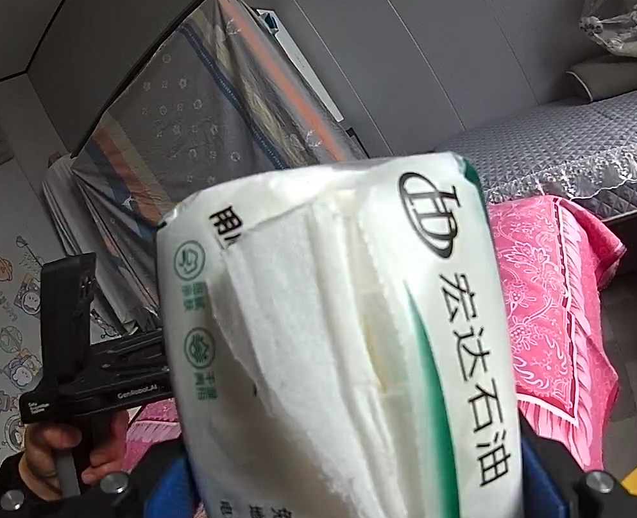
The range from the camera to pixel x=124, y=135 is 1875 millimeters.
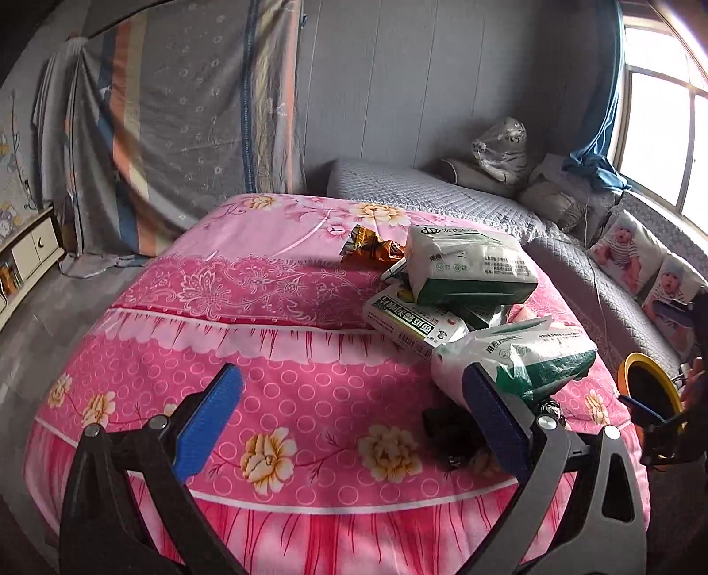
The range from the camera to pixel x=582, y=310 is 773 millimeters.
